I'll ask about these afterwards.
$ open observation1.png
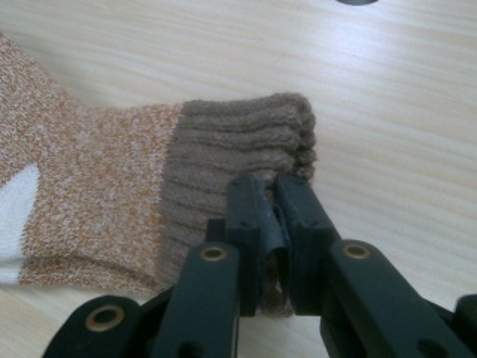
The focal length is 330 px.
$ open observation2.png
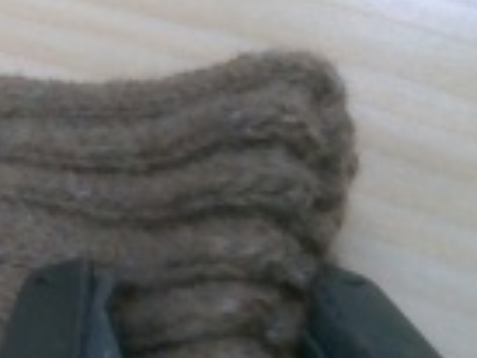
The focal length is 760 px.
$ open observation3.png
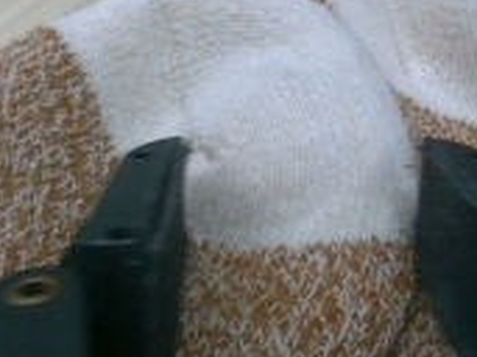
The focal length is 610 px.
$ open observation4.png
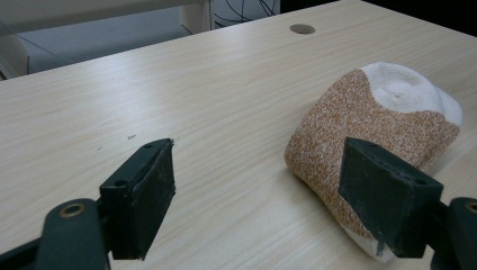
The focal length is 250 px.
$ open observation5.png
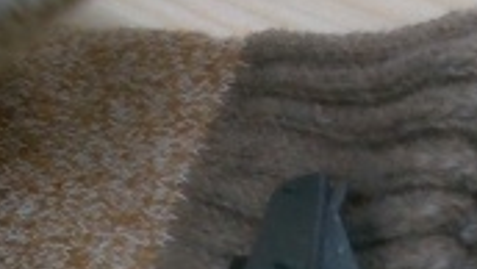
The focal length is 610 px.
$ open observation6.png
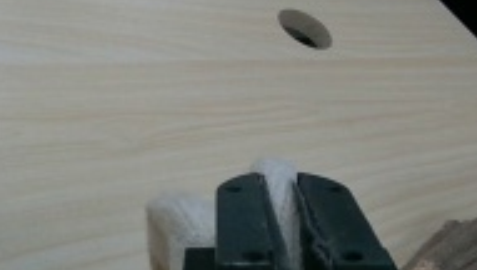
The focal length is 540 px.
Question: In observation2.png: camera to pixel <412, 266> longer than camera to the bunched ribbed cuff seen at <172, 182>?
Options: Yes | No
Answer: Yes

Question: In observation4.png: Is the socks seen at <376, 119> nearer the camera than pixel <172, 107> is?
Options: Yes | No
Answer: Yes

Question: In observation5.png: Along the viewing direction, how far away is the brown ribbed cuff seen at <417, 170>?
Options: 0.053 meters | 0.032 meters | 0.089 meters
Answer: 0.089 meters

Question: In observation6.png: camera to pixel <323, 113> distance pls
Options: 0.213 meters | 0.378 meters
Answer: 0.378 meters

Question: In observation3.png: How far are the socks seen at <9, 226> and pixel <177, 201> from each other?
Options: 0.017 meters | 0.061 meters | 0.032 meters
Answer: 0.032 meters

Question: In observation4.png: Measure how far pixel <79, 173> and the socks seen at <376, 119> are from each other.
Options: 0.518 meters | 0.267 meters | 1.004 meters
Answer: 0.267 meters

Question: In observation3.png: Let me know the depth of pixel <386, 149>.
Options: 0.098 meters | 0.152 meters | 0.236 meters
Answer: 0.098 meters

